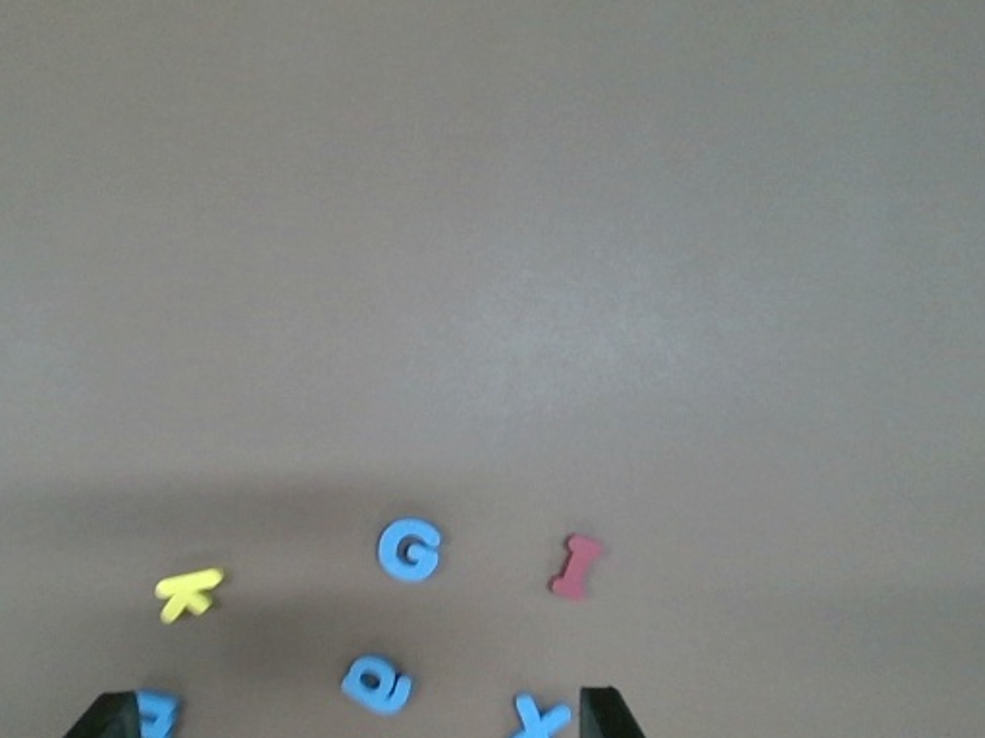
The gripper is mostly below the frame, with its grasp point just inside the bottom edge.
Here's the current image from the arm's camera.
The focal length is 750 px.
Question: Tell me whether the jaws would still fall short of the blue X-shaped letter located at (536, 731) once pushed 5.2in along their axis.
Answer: Yes.

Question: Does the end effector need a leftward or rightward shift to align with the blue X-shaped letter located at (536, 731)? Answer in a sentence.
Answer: Measured against the claw, the blue X-shaped letter located at (536, 731) lies right.

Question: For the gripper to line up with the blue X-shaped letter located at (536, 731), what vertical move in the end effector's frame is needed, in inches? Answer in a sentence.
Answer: The gripper's vertical error to the blue X-shaped letter located at (536, 731), expressed in its own frame, is 4.7in down.

